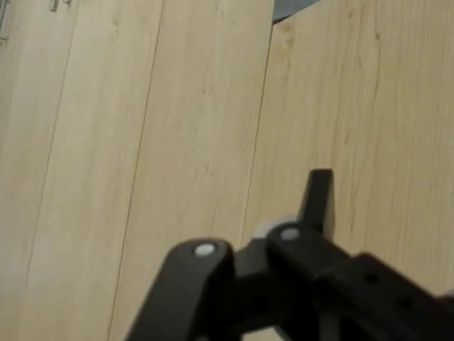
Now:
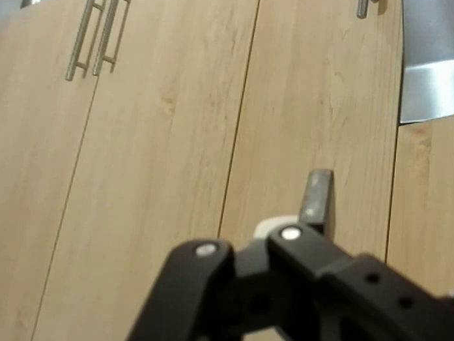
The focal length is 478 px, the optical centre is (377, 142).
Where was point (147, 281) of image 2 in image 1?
[92, 205]
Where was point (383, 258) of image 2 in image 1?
[247, 178]
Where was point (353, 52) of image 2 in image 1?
out of view
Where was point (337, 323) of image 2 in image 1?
on the gripper
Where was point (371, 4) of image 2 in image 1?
out of view
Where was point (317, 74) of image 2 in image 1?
out of view
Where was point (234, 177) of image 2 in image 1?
[150, 97]
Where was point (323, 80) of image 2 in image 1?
out of view
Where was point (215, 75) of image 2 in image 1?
out of view
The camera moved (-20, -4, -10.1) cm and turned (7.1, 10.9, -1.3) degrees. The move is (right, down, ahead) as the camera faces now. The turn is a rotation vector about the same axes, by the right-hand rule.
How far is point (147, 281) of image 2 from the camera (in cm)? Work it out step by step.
Same point in image 1: (92, 205)
Lens distortion: small
With the camera's turn undone = (92, 205) rotated by (-7.1, -10.9, 1.3) degrees = (-62, 273)
Disparity in x = -62 - 147 = -209 px
Pixels from centre = -62 - 377 = -439 px
Depth = (focal length × move right - pixels from centre × move ahead) / disparity = (478 × (-20) - (-439) × (-10.1)) / (-209) = (-9560 - 4433.9) / (-209) = -13993.9 / (-209) = 67.0 cm
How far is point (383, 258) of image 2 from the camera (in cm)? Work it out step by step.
Same point in image 1: (247, 178)
Lens distortion: small
With the camera's turn undone = (247, 178) rotated by (-7.1, -10.9, 1.3) degrees = (138, 239)
Disparity in x = 138 - 383 = -245 px
Pixels from centre = 138 - 377 = -239 px
Depth = (focal length × move right - pixels from centre × move ahead) / disparity = (478 × (-20) - (-239) × (-10.1)) / (-245) = (-9560 - 2413.9) / (-245) = -11973.9 / (-245) = 48.9 cm
